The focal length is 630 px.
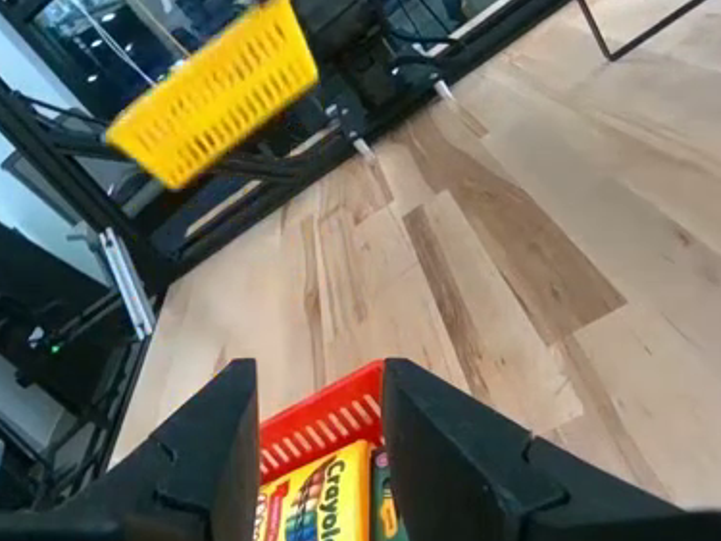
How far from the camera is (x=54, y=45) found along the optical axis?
3826 millimetres

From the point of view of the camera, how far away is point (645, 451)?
0.259 metres

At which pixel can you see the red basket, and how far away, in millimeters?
[323, 422], 309 millimeters

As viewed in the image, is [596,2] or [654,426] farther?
[596,2]

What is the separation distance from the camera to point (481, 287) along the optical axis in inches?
15.80

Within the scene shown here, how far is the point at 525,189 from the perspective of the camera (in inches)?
18.07

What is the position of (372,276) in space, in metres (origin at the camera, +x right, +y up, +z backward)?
(0.007, -0.005, -0.496)

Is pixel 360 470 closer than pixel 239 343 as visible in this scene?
Yes

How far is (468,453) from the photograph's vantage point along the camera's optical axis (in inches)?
2.88

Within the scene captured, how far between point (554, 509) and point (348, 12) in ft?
2.151

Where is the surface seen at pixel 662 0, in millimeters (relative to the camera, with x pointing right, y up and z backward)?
(249, 225, -562)

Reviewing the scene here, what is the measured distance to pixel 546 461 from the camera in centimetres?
7.2

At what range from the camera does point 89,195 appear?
744 millimetres

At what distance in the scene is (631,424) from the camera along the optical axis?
271 mm

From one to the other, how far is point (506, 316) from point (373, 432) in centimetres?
11.0

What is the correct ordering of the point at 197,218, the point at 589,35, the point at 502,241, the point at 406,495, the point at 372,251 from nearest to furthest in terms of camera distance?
the point at 406,495 < the point at 502,241 < the point at 372,251 < the point at 589,35 < the point at 197,218

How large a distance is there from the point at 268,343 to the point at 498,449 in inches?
17.69

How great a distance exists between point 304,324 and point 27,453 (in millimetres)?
3006
